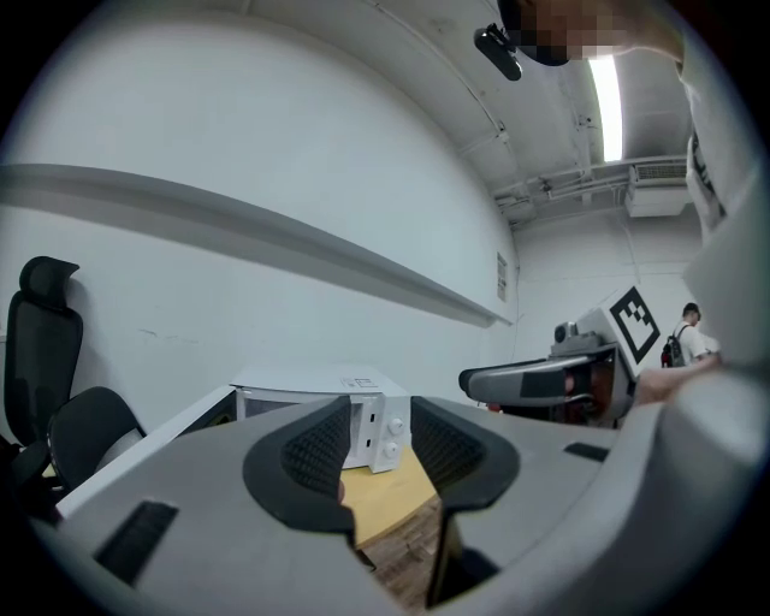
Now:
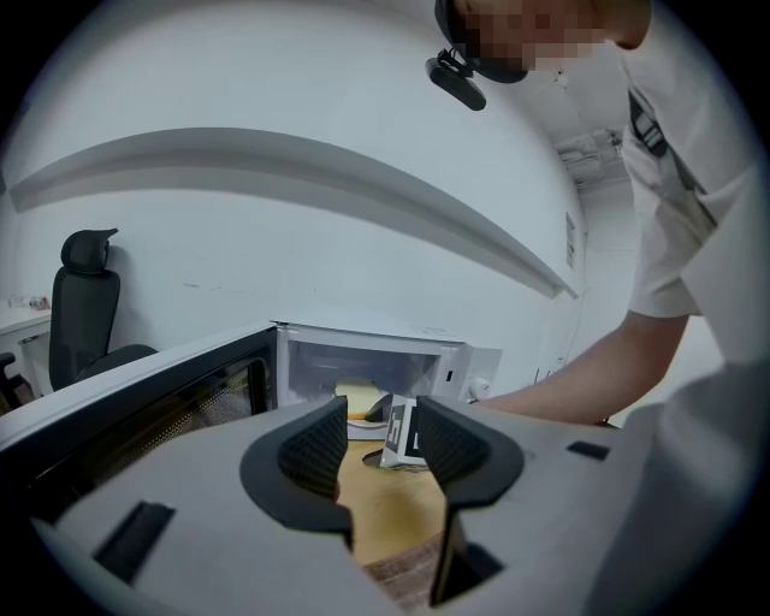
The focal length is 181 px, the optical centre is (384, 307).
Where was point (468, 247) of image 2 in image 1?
[403, 294]
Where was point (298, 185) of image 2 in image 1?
[250, 244]
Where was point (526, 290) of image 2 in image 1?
[459, 325]
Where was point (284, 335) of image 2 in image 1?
[241, 394]
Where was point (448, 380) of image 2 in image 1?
[371, 421]
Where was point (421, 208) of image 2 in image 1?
[360, 264]
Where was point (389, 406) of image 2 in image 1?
hidden
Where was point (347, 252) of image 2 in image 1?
[291, 306]
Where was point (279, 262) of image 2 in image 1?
[230, 316]
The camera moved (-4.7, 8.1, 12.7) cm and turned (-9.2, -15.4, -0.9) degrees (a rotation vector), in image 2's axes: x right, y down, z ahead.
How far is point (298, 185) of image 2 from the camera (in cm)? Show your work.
Match in image 1: (250, 244)
Lens distortion: too large to triangulate
Estimated depth ≈ 56.6 cm
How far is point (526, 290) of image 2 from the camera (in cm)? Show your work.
Match in image 1: (459, 325)
Lens distortion: too large to triangulate
Estimated depth ≈ 126.6 cm
